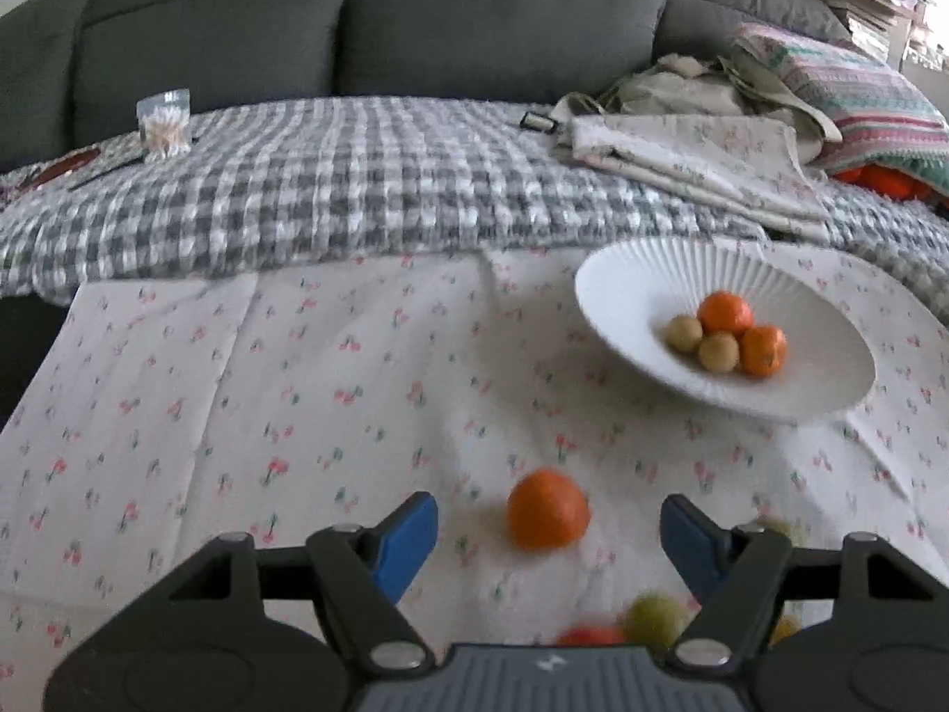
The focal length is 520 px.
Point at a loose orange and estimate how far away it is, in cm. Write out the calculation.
Pixel: (547, 509)
Endpoints: (506, 515), (587, 502)
Size in the image = sqrt((587 - 506)^2 + (515 - 502)^2) = 82 px
Real size ≈ 3.5 cm
Distance from the camera = focal length * real size / size in the image = 520 * 3.5 / 82 = 22.2 cm
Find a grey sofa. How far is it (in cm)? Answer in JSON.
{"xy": [486, 17], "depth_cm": 73.9}
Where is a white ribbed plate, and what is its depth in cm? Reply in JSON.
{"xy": [626, 281], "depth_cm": 36.8}
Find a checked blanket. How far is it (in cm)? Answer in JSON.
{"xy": [347, 191], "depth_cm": 40.0}
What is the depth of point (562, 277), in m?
0.410
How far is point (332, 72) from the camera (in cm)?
75.1
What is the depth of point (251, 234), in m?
0.368
